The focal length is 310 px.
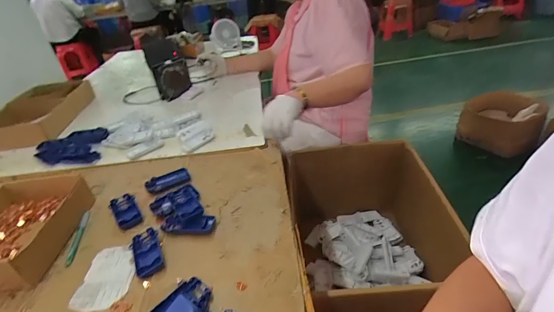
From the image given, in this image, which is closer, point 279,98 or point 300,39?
point 279,98

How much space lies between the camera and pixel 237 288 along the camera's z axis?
18.08 inches

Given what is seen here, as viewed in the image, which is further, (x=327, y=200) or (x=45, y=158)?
(x=327, y=200)

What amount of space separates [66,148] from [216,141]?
0.396 metres

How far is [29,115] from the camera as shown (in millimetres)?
915

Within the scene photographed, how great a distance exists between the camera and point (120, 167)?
2.438 ft

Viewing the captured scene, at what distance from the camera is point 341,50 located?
937 millimetres

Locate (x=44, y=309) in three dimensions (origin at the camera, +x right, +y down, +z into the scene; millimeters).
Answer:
(-343, 226, 454)

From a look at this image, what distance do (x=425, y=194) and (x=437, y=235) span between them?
0.379 feet

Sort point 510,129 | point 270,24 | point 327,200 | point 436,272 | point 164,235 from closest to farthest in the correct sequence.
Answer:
point 164,235 < point 436,272 < point 327,200 < point 510,129 < point 270,24

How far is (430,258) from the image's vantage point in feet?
2.805

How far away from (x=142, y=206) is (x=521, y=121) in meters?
1.585

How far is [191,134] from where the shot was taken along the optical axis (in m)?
0.801

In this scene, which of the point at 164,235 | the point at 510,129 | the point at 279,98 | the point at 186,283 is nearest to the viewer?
the point at 186,283

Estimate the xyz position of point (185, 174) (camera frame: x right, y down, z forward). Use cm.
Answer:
(-20.5, 4.2, 68.9)

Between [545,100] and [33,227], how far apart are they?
9.396 ft

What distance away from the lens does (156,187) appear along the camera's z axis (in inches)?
25.89

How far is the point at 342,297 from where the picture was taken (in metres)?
0.559

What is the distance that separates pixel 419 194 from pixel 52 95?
1167 millimetres

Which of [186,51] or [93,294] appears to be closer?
[93,294]

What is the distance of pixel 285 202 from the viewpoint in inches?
23.83

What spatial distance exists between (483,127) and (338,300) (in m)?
1.264

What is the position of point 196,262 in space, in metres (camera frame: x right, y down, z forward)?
(-0.130, 0.172, 0.498)
